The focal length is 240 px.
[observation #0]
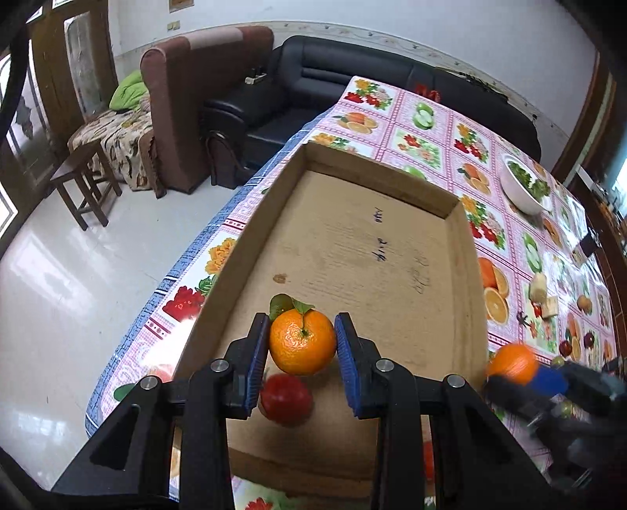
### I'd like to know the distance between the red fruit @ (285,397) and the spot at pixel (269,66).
The straight-line distance between the red fruit @ (285,397) and the spot at pixel (269,66) is 171.6 centimetres.

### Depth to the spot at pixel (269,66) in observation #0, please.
The photo places the spot at pixel (269,66) in observation #0 at a depth of 119.9 centimetres.

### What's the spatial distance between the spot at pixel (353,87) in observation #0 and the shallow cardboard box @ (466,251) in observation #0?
Measured in 3D, the distance from the spot at pixel (353,87) in observation #0 to the shallow cardboard box @ (466,251) in observation #0 is 41.7 centimetres.

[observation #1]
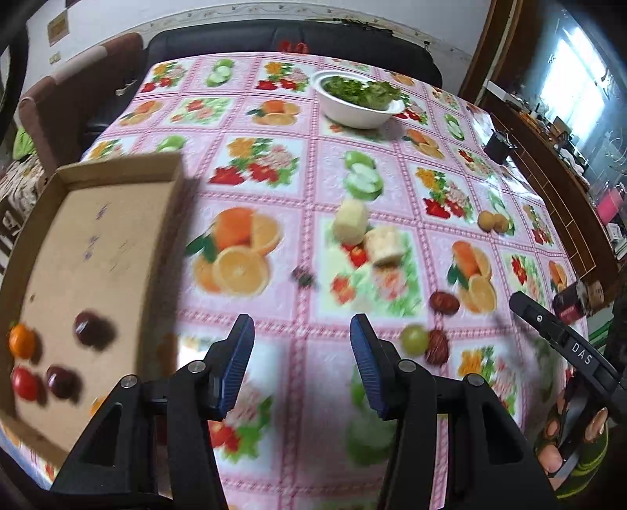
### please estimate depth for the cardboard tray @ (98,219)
Looking through the camera, the cardboard tray @ (98,219) is about 18.7 centimetres away.

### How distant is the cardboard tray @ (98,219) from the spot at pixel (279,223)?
The 3D distance between the spot at pixel (279,223) and the cardboard tray @ (98,219) comes to 19.8 centimetres.

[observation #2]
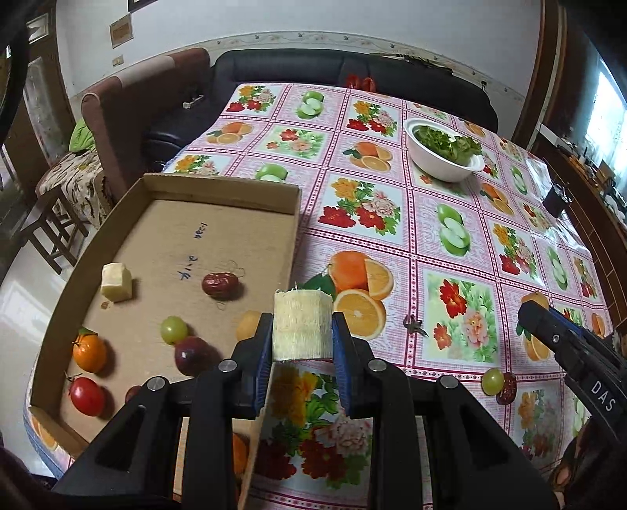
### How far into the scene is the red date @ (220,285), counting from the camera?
The range from the camera to the red date @ (220,285) is 18.5 centimetres.

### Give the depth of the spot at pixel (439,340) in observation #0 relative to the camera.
The range from the camera to the spot at pixel (439,340) in observation #0 is 17.7 centimetres.

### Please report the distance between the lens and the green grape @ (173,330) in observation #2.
From where the picture was taken, the green grape @ (173,330) in observation #2 is about 15.5 centimetres away.

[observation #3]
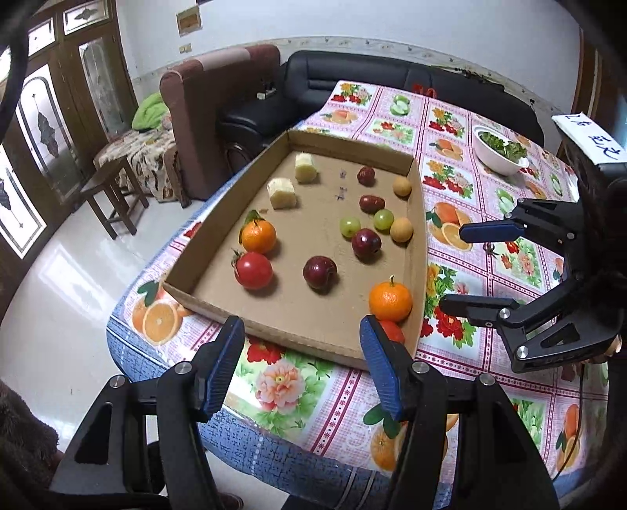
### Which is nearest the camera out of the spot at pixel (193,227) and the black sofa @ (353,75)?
Of the spot at pixel (193,227) and the black sofa @ (353,75), nearest the camera position is the spot at pixel (193,227).

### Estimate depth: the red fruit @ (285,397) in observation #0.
Relative to the camera, the red fruit @ (285,397) in observation #0 sits at a depth of 12.0 centimetres.

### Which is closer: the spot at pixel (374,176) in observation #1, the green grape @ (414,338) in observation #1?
From the camera's viewpoint, the closer of the spot at pixel (374,176) in observation #1 and the green grape @ (414,338) in observation #1 is the green grape @ (414,338) in observation #1.

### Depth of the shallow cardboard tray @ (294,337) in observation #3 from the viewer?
From the lens, the shallow cardboard tray @ (294,337) in observation #3 is about 15.5 centimetres away.

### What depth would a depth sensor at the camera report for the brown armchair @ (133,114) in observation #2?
The distance from the camera to the brown armchair @ (133,114) in observation #2 comes out to 85.0 centimetres.

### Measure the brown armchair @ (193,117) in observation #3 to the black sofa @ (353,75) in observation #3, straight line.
From the brown armchair @ (193,117) in observation #3 to the black sofa @ (353,75) in observation #3 it is 99.3 centimetres.

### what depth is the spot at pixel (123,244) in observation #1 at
The spot at pixel (123,244) in observation #1 lies at roughly 17.9 centimetres from the camera.

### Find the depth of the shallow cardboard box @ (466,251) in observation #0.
The distance between the lens and the shallow cardboard box @ (466,251) in observation #0 is 21.1 centimetres.

